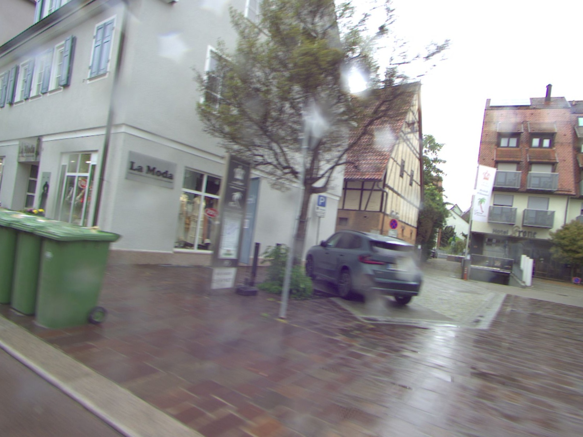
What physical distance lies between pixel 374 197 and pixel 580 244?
16712 mm

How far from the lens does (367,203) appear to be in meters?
20.3

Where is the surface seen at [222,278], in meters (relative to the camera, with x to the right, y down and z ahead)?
(-1.32, 1.11, 6.97)

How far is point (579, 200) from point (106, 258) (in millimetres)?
33919

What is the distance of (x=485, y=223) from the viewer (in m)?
25.9

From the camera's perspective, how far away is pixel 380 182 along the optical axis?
1848 centimetres

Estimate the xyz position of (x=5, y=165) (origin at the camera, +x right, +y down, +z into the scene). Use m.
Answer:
(-10.31, -1.84, 13.76)

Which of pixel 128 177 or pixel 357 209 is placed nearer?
pixel 128 177

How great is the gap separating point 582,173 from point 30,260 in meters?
35.9

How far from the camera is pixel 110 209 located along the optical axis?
8.43 m

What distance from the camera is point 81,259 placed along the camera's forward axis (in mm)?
4149

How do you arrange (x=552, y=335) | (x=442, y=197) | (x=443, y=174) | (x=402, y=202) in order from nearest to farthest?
(x=552, y=335) → (x=402, y=202) → (x=442, y=197) → (x=443, y=174)

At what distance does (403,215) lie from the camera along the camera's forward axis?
23.7 metres

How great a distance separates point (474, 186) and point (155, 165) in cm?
2830

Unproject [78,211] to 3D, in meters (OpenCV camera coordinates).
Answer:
(-5.93, -0.17, 10.47)

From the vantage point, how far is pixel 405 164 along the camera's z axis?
22.9 meters

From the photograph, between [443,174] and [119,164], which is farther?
[443,174]

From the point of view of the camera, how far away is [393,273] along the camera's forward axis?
26.1 ft

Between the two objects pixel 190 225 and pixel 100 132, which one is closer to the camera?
pixel 100 132

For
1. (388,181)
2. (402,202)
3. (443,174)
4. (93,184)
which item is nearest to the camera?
(93,184)

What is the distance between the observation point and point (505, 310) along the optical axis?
1081 centimetres

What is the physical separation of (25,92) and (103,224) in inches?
305

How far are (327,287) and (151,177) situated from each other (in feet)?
17.9
